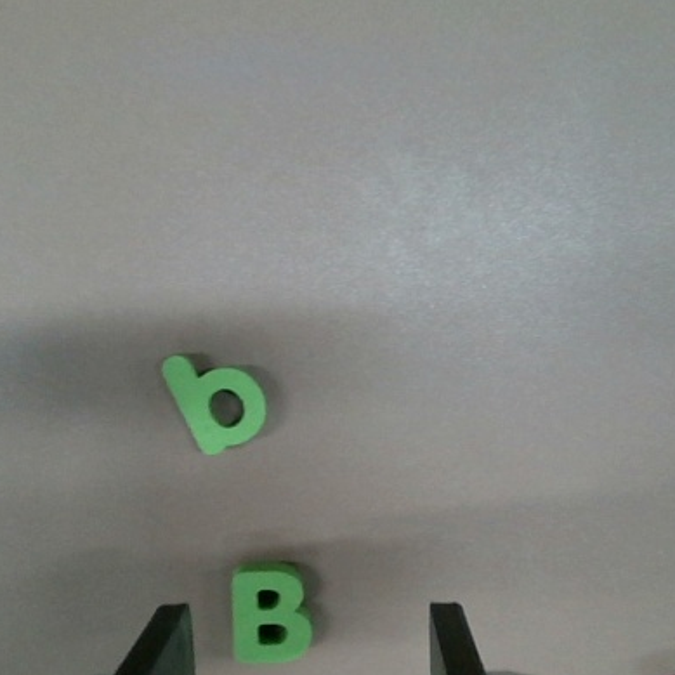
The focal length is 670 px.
Query: If the gripper moves 7 centimetres in the direction it points, is it still short of the small green letter at column 268, row 589, or not?
Result: no
Query: Which way should the end effector shift to line up with the small green letter at column 268, row 589, left or right? Answer in a sentence.
Result: With respect to the fingers, the small green letter at column 268, row 589 is located on the left.
